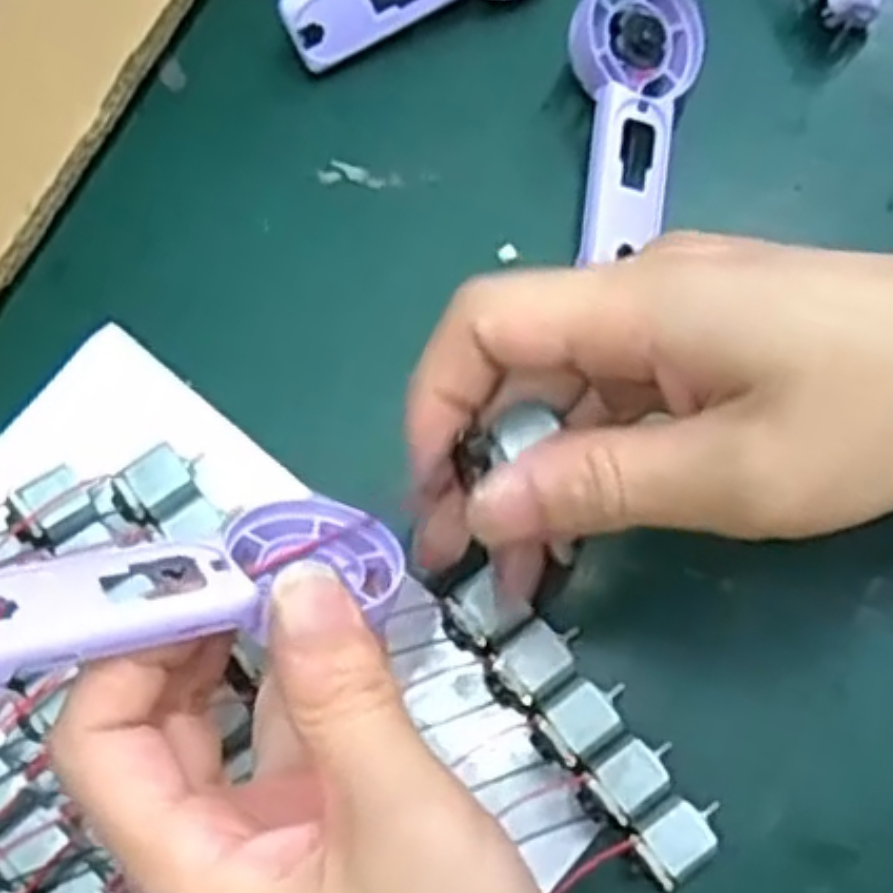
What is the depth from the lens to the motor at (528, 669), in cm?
33.8
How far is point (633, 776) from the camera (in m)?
0.325
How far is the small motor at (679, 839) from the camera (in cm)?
32.8
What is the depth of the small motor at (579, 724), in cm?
33.5
